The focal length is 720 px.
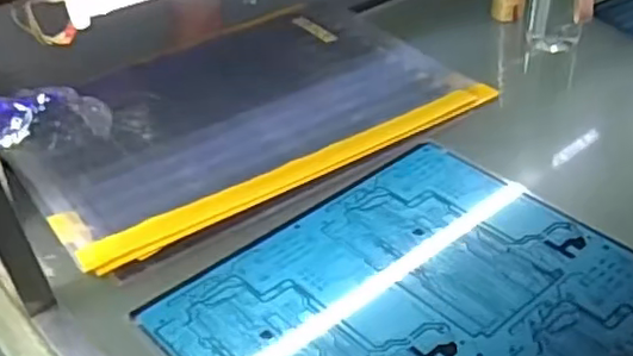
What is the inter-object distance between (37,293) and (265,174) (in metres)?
0.281

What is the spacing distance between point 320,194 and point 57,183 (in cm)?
30.0

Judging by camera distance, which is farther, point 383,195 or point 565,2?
point 565,2

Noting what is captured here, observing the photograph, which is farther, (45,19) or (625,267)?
(625,267)

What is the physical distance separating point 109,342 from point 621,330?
0.470m

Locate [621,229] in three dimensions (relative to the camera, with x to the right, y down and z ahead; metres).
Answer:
(0.737, 0.122, 1.677)

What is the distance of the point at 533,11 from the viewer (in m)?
1.061

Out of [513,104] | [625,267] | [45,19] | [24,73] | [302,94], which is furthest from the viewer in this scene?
[24,73]

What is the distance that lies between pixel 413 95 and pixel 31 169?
0.482 meters

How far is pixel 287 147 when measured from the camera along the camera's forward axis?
2.962 ft

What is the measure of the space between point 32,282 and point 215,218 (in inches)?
7.86

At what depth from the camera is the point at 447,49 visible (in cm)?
126.0

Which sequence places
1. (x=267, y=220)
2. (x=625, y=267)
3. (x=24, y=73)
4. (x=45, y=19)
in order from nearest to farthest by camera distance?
(x=45, y=19) → (x=625, y=267) → (x=267, y=220) → (x=24, y=73)

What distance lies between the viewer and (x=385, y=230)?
2.507 feet

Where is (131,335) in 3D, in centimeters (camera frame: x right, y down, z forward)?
(-17.0, 14.7, 67.1)

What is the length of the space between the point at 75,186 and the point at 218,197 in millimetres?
161

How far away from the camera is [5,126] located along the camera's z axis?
2.593 feet

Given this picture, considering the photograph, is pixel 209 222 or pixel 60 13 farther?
pixel 209 222

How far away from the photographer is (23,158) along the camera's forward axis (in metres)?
0.884

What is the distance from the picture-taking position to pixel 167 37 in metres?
1.826

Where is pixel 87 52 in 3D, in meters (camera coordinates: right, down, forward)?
(-0.533, -0.287, 1.797)

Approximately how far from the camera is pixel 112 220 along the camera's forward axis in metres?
0.796

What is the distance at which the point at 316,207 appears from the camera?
2.623 feet
